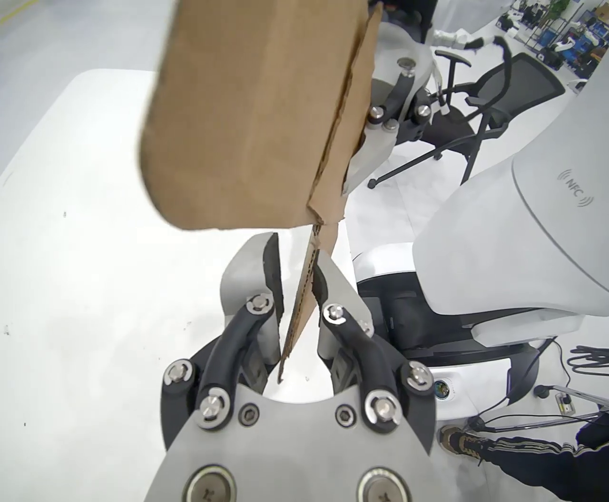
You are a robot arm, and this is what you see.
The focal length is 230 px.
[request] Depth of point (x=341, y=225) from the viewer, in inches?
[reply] 15.9 in
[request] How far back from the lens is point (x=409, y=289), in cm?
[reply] 85.7 cm
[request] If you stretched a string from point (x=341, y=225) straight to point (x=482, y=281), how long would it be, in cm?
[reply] 21.7 cm
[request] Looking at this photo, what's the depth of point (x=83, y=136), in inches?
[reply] 15.5 in
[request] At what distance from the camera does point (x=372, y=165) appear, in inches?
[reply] 5.3 in
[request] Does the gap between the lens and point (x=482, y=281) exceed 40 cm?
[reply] no
